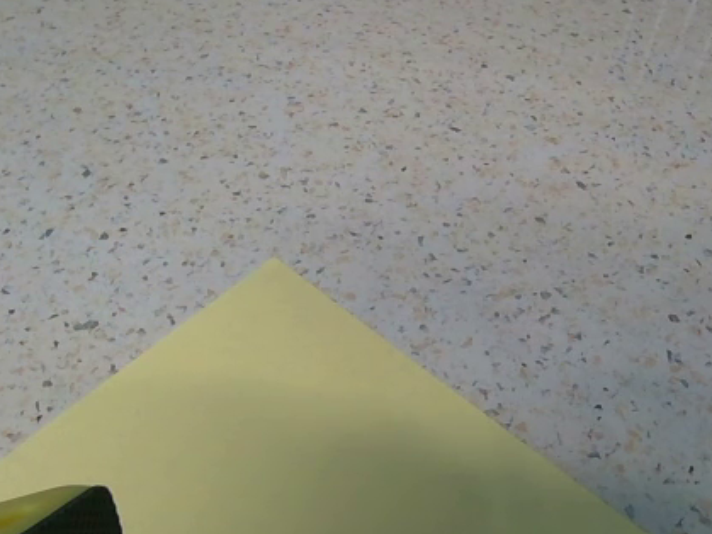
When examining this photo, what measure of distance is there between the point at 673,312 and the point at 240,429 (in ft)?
0.47

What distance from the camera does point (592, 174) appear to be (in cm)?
25.5

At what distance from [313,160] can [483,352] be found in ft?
0.35

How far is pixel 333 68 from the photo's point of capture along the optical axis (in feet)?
1.01

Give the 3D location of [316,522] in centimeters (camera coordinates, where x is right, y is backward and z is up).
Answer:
(-1.0, -17.4, -6.7)

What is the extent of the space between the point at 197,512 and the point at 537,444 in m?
0.09

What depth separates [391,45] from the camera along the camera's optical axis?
318mm

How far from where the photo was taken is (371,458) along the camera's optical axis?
0.18 meters

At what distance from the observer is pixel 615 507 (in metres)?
0.17

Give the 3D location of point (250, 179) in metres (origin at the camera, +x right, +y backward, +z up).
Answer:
(-0.040, -0.260, 0.033)

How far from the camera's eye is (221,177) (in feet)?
0.86

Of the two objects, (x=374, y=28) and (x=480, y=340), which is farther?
(x=374, y=28)

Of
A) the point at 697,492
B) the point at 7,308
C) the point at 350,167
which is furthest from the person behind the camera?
the point at 350,167

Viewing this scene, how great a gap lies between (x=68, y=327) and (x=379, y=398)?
10.2 centimetres

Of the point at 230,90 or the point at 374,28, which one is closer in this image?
the point at 230,90

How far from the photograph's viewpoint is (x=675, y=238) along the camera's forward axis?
0.23 meters

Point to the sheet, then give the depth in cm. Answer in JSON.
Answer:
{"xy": [340, 505], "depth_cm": 17.7}

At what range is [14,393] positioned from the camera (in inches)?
8.05
